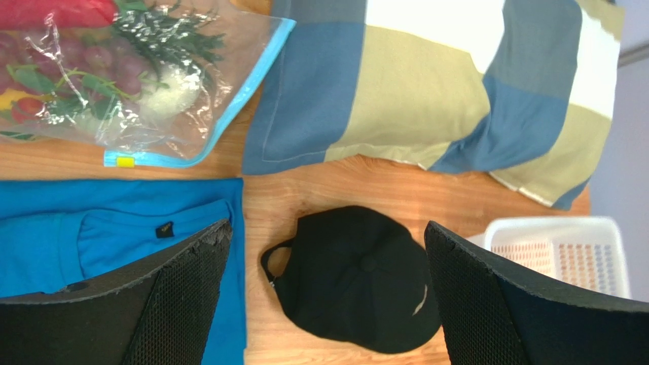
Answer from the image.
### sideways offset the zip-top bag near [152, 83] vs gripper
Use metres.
0.161 m left.

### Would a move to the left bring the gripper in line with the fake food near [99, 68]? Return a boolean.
True

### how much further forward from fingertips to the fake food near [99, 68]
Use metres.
0.168 m.

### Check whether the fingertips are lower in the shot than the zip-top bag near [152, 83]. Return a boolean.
True.

